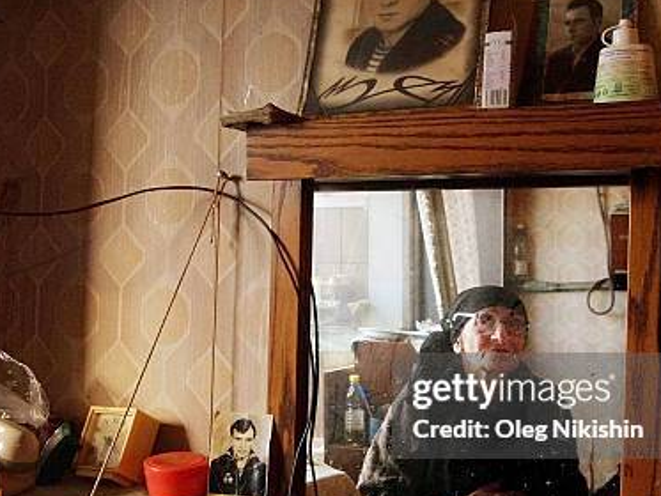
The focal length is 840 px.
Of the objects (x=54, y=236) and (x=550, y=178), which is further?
(x=54, y=236)

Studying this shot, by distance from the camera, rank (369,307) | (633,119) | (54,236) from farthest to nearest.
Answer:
(54,236) > (369,307) > (633,119)

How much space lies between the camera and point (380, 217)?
141 centimetres

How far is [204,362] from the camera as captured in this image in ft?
5.26

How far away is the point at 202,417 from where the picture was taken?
1598 mm

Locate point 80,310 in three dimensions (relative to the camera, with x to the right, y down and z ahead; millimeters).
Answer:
(-528, 133, 1745)

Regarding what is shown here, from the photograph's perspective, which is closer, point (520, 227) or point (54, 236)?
point (520, 227)

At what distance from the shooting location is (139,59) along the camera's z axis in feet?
5.61

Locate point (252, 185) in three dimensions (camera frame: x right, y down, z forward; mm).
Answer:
(-147, -118, 1578)

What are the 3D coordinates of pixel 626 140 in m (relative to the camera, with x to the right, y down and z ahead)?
(0.41, -0.15, 1.18)

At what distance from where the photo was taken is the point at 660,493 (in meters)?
1.21

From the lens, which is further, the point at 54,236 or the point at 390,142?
the point at 54,236

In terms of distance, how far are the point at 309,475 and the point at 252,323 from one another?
31cm

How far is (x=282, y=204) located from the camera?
1471 mm

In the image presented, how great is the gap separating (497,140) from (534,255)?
191mm

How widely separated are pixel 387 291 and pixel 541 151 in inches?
13.2

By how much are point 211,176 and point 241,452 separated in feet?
1.74

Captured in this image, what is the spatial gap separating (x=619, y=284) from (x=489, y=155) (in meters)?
0.27

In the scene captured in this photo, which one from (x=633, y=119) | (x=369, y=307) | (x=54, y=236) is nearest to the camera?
(x=633, y=119)

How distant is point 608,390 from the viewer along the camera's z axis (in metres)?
1.26

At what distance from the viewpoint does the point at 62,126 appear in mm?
1784

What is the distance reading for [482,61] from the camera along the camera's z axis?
1345 mm

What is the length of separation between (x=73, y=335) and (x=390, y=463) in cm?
77
